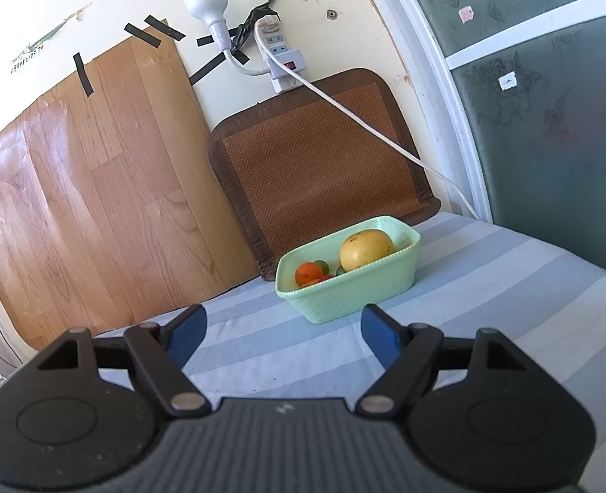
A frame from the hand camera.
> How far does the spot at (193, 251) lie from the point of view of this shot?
601 mm
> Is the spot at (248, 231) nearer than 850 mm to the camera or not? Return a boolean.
true
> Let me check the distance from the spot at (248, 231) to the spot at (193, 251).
116 mm
